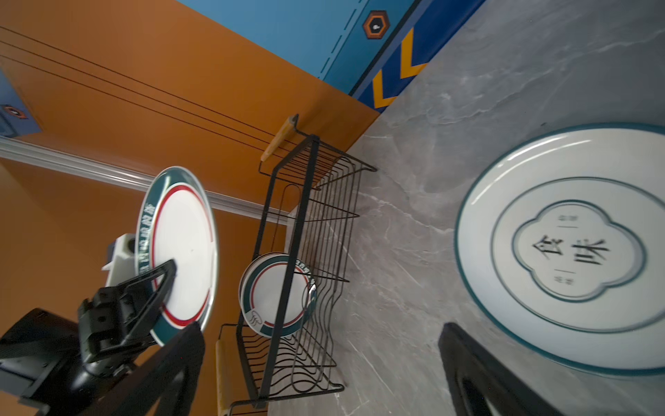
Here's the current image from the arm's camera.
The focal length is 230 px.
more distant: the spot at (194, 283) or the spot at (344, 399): The spot at (344, 399)
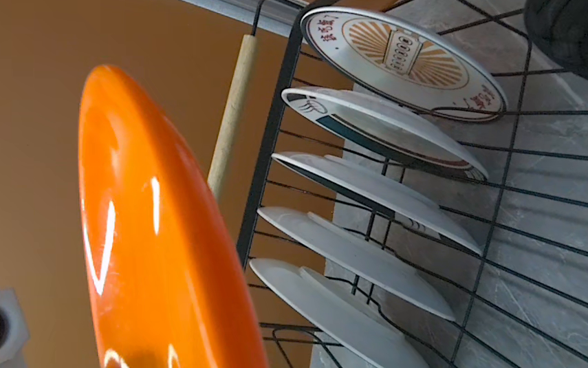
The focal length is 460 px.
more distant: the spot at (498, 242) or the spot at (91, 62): The spot at (91, 62)
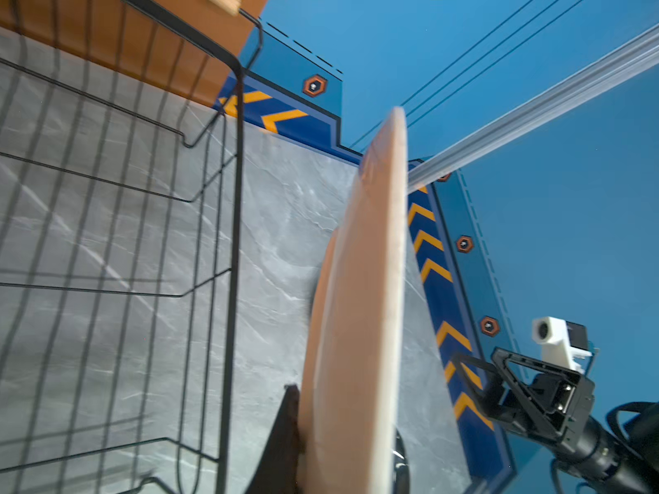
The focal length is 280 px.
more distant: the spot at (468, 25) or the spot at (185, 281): The spot at (468, 25)
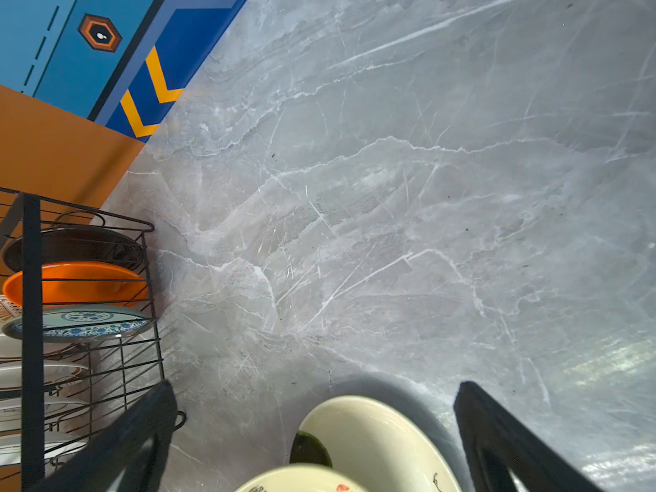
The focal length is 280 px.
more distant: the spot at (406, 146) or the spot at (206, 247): The spot at (206, 247)
